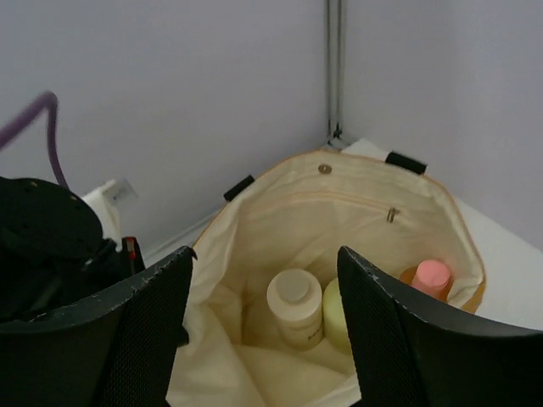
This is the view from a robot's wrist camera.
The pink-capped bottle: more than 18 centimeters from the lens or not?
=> Yes
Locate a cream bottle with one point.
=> (294, 308)
